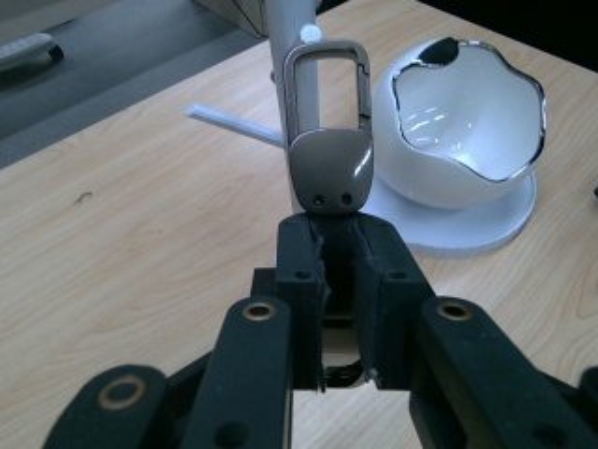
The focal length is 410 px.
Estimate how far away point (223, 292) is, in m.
0.317
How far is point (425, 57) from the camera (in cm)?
29.0
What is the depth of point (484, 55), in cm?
31.9
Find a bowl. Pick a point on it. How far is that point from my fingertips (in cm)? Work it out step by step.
Where the fingertips would meet: at (326, 251), depth ≈ 11.4 cm
Bowl: at (458, 107), depth ≈ 35.1 cm
Ahead = object depth - fingertip depth = 35.1 - 11.4 = 23.7 cm
Right of the fingertips ≈ 13.5 cm
Down from the fingertips ≈ -10.9 cm
Straight-line distance = √(ahead² + right² + down²) = √(23.7² + 13.5² + (-10.9)²) = 29.4 cm
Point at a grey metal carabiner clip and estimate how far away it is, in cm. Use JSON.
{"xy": [327, 152], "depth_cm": 11.1}
